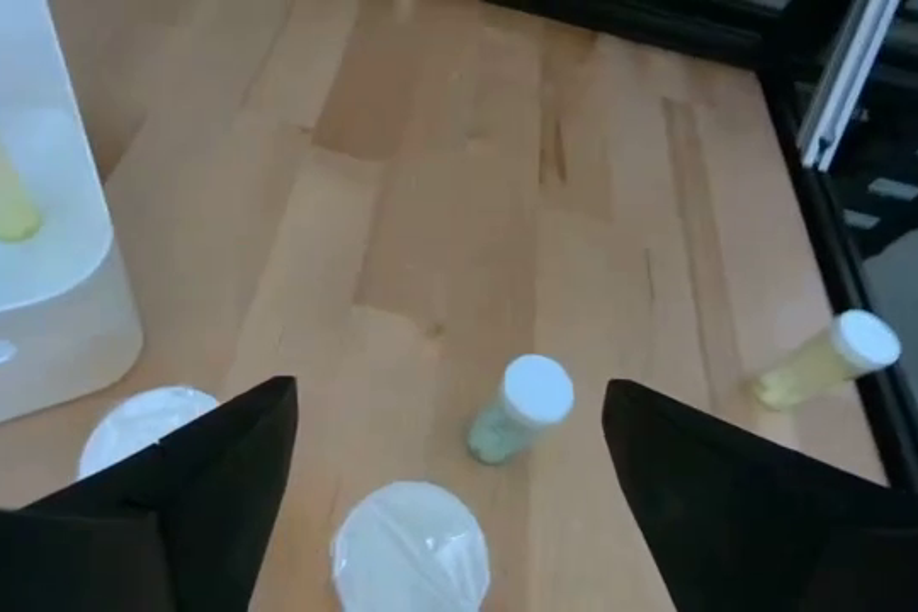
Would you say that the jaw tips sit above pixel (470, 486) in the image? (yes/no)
Yes.
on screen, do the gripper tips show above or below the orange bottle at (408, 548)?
The gripper tips appear above the orange bottle at (408, 548) in the picture.
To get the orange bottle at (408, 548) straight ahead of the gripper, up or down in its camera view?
Shift down, then it points at the orange bottle at (408, 548).
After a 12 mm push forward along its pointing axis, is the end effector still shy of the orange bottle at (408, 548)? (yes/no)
yes
